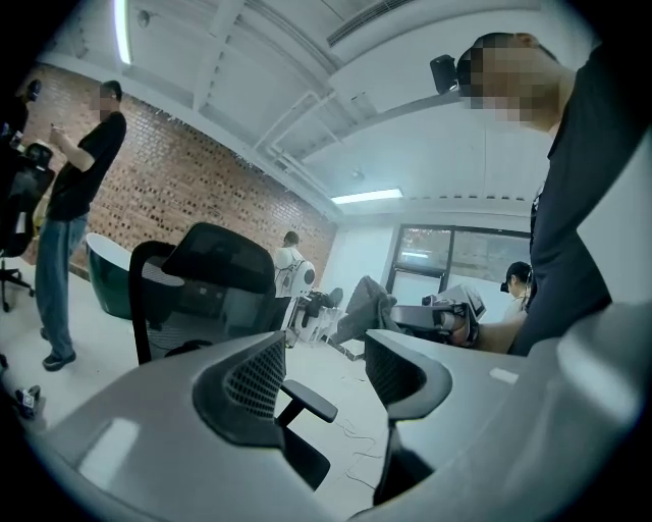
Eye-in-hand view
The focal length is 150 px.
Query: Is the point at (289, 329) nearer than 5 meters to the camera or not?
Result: Yes
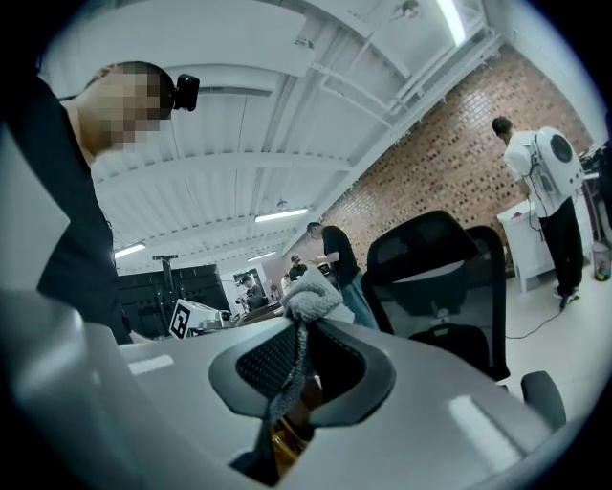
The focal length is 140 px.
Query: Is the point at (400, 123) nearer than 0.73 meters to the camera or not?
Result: No
